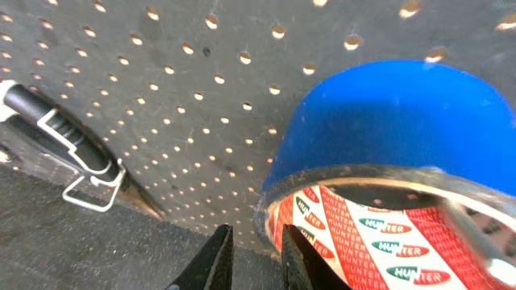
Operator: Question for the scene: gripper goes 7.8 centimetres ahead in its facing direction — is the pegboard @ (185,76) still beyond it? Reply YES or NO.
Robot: NO.
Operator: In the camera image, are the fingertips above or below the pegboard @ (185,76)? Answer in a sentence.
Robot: The fingertips appear below the pegboard @ (185,76) in the camera image.
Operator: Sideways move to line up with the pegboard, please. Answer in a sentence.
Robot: My estimate is 3.6 centimetres to the left.
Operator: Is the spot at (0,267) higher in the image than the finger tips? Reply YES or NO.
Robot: NO.
